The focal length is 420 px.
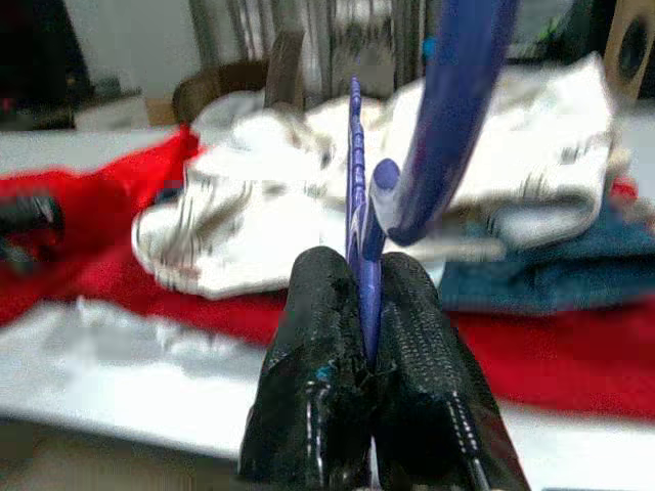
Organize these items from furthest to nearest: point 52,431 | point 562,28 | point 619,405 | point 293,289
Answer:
1. point 562,28
2. point 52,431
3. point 619,405
4. point 293,289

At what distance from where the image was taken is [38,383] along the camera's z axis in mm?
263

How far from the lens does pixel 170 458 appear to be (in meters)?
0.221

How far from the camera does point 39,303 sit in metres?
0.331

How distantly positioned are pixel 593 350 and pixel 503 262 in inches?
2.48

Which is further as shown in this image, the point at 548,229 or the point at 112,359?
the point at 112,359

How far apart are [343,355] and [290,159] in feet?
1.027

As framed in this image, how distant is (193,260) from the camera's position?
300mm

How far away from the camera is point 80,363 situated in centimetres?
27.3

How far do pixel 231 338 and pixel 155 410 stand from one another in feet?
0.191

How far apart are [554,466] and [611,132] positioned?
0.197 m

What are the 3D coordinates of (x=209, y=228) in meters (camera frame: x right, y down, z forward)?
(-0.088, -0.009, 0.311)

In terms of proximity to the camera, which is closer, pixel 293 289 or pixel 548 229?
pixel 293 289

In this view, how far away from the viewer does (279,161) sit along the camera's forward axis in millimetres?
358

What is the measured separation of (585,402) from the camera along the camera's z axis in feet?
0.652

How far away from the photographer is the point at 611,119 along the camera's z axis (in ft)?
0.868

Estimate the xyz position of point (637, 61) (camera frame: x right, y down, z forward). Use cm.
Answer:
(56.1, -32.2, 73.0)
